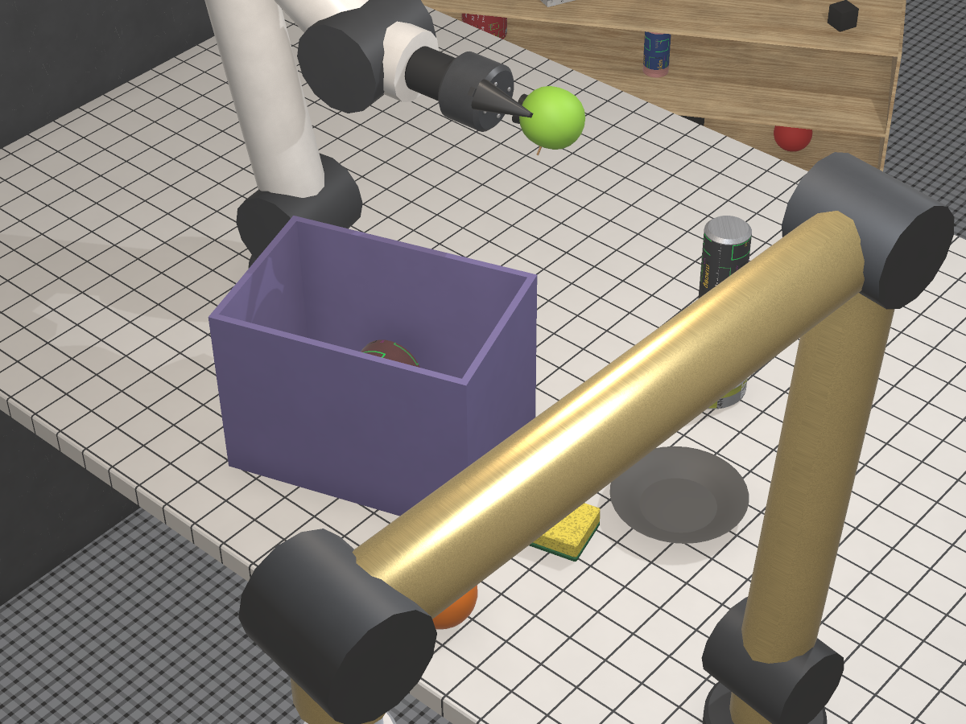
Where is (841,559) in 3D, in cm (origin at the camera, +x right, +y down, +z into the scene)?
(38.8, 21.4, 197.8)

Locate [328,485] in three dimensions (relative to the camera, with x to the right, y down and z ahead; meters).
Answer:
(-0.173, 0.139, 2.050)

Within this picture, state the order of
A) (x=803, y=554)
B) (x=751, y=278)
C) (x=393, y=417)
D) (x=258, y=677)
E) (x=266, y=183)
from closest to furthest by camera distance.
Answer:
(x=751, y=278) → (x=803, y=554) → (x=393, y=417) → (x=266, y=183) → (x=258, y=677)

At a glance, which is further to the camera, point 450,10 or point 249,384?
point 450,10

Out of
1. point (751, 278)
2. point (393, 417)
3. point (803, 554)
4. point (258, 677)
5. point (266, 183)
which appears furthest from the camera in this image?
point (258, 677)

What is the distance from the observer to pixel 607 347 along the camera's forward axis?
225.5 centimetres

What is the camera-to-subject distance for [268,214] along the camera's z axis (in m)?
2.231

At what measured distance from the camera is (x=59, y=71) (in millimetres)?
2627

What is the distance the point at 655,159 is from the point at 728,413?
21.13 inches

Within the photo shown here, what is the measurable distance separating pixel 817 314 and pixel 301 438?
2.609 feet

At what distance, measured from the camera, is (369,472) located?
201.0cm

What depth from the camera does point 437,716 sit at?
2841 mm

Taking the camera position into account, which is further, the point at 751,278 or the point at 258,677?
the point at 258,677

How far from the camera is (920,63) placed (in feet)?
14.109

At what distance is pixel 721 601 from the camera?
1.934m

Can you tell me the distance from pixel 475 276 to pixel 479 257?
0.367m

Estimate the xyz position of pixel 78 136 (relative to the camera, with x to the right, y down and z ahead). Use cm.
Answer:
(-58.1, -32.4, 262.7)

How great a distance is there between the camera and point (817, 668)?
167.9 centimetres

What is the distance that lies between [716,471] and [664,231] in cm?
47.9

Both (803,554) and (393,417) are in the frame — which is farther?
(393,417)

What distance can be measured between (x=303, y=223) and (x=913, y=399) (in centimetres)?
75.0

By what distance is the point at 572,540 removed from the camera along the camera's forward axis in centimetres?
196.6

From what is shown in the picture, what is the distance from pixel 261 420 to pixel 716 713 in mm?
603
